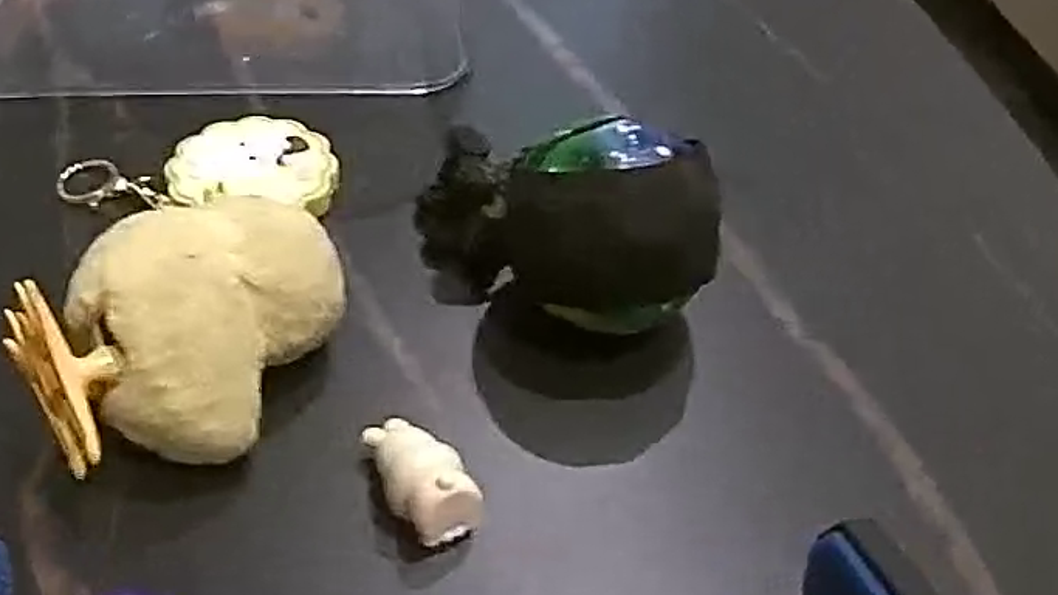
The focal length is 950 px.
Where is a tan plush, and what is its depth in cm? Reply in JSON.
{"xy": [216, 295], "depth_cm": 22.4}
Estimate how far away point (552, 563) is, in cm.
22.1
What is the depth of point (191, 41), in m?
0.347
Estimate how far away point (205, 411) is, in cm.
22.0
